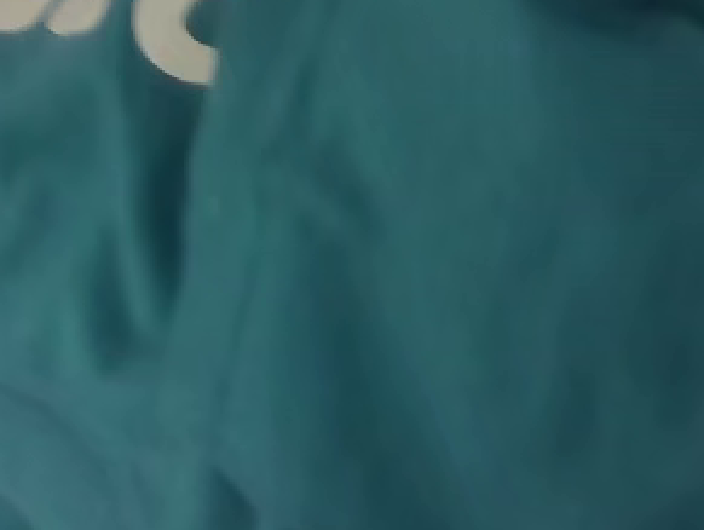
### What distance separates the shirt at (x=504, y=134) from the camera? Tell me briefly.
The depth of the shirt at (x=504, y=134) is 0.234 metres.

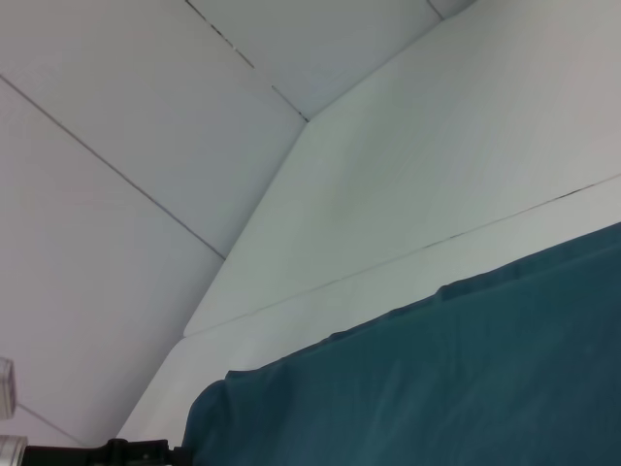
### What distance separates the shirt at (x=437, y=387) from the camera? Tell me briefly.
The depth of the shirt at (x=437, y=387) is 0.409 metres.

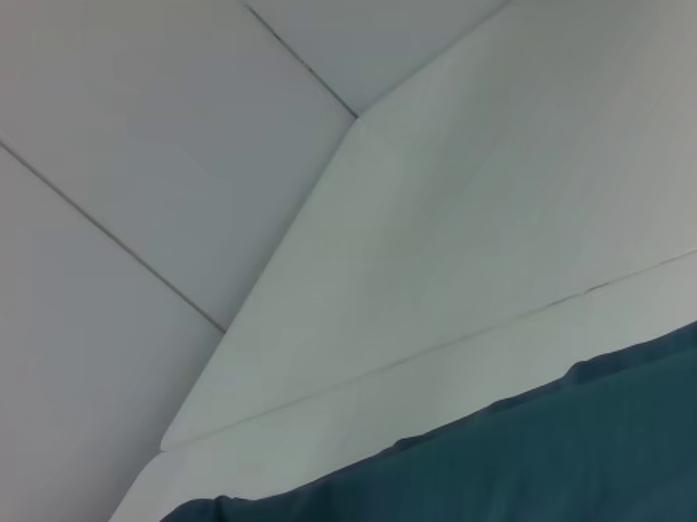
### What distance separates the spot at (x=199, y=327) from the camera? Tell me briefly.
The depth of the spot at (x=199, y=327) is 1.119 metres.

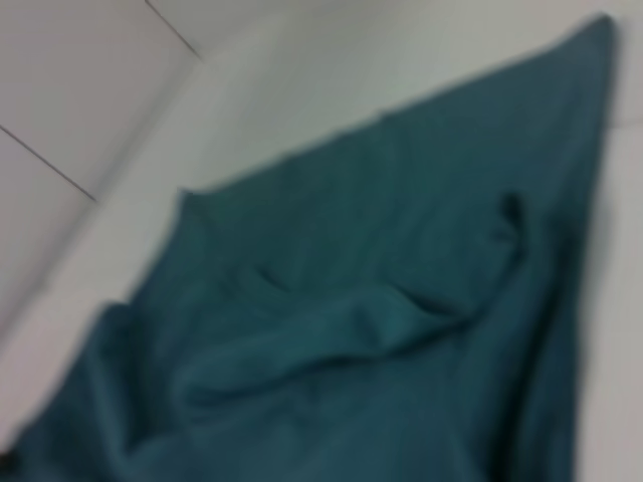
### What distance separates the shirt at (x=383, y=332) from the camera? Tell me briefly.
The depth of the shirt at (x=383, y=332) is 0.411 metres.

